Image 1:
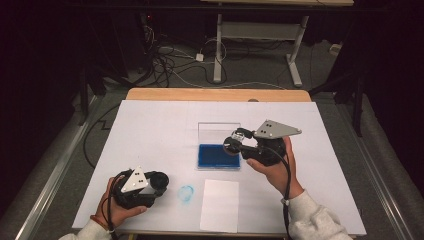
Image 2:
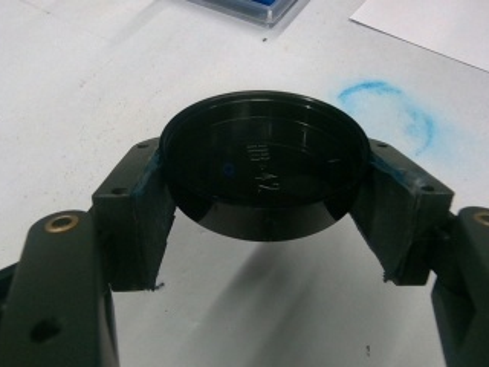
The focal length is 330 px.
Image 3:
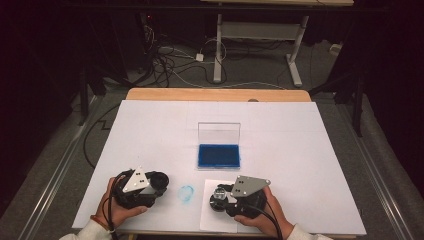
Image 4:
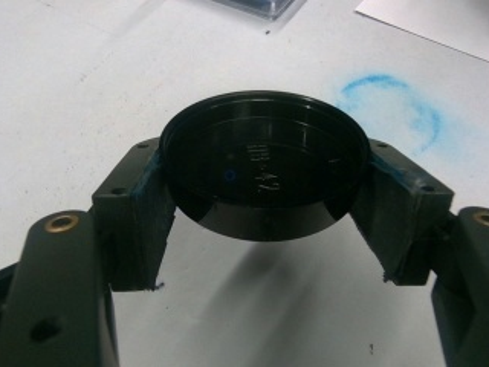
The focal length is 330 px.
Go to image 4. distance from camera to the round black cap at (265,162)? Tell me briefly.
I'd say 9.7cm.
